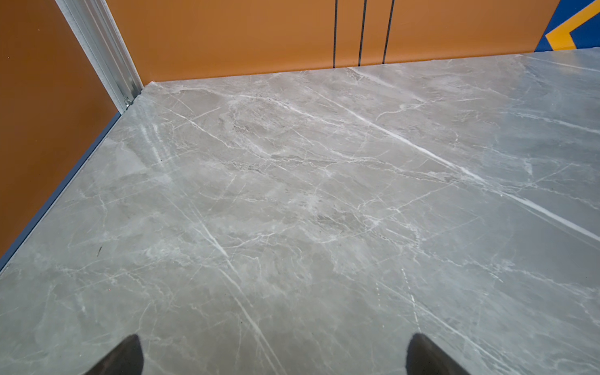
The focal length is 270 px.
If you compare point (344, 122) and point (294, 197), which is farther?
point (344, 122)

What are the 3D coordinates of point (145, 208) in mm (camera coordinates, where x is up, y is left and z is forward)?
(-18, 144, 238)

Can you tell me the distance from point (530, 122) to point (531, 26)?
0.200 metres

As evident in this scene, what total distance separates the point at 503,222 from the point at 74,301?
0.318 m

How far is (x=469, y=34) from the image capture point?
1.326 feet

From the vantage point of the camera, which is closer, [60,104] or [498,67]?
[60,104]

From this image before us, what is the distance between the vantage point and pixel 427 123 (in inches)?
11.63

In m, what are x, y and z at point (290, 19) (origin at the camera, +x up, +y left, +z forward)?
(0.220, 0.016, 0.388)

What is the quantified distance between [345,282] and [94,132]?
391mm

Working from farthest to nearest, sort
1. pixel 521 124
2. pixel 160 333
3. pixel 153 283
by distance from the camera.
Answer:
pixel 521 124
pixel 153 283
pixel 160 333

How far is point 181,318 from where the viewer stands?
173 millimetres

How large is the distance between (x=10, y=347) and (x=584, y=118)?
1.656ft

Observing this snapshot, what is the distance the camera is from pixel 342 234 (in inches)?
8.28

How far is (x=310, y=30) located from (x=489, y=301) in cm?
36.8

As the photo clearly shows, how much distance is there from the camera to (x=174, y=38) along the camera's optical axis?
1.314 ft

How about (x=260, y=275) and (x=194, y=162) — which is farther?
(x=194, y=162)

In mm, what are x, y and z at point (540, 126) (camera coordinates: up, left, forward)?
(53, -226, 280)

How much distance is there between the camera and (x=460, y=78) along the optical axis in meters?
0.352

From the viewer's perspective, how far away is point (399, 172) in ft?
0.826

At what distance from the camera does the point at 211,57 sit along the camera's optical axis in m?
0.420

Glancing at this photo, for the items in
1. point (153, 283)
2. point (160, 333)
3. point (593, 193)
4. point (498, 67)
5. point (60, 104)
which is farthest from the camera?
point (498, 67)

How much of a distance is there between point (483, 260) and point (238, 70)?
39.6 cm

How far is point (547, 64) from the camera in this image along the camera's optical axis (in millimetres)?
358
